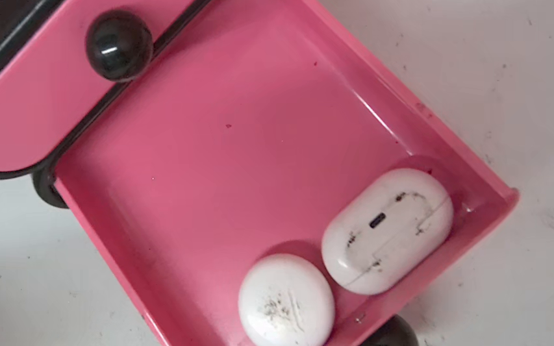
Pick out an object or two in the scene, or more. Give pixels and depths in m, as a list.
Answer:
- drawer (198,129): 0.264 m
- round white case (284,305): 0.233 m
- oblong white case (384,229): 0.228 m

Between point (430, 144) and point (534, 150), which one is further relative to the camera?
point (534, 150)

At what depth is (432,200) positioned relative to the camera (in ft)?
0.74

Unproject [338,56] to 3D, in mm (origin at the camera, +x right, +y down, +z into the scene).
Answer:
(31, -61, 248)

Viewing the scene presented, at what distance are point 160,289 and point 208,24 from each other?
0.506 ft

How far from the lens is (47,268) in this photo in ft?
1.15

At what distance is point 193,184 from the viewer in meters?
0.26

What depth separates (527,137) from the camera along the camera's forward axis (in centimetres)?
27.7

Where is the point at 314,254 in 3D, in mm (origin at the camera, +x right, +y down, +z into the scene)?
(17, 41, 252)

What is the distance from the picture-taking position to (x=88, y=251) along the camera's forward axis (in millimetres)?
343

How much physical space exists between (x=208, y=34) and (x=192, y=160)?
74 mm

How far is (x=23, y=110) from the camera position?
189 millimetres

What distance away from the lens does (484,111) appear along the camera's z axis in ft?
0.94

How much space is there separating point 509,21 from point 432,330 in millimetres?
181

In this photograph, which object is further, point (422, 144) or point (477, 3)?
point (477, 3)

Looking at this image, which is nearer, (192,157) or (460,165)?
(460,165)

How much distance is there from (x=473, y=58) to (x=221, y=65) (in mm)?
158

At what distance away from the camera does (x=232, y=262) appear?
0.26m
